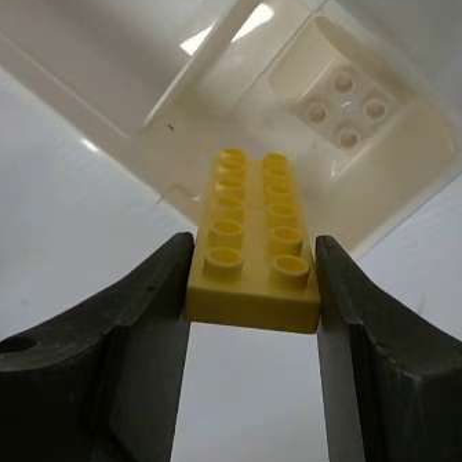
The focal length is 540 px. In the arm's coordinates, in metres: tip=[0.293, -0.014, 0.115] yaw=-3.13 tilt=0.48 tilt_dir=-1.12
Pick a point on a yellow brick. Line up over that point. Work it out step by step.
Yellow brick: at (253, 272)
Spot straight below the gripper: (254, 247)
Offset right in the image ~ 0.005 m
Offset up in the image ~ 0.004 m
Image right, in the arm's axes = (cos(yaw), sin(yaw)) = (cos(-3.13), sin(-3.13)) = (-1.000, -0.012)
Image up, in the arm's axes = (-sin(yaw), cos(yaw)) = (0.012, -1.000)
Move = offset right * image right + offset up * image up = 0.005 * (-1.000, -0.012) + 0.004 * (0.012, -1.000) = (-0.005, -0.004) m
Goal = tip + move = (0.293, -0.014) + (-0.005, -0.004) = (0.288, -0.018) m
Length of the move = sqrt((-0.005)**2 + (-0.004)**2) = 0.006 m
Lined up before the move (within 0.02 m)? 0.006 < 0.02, so yes
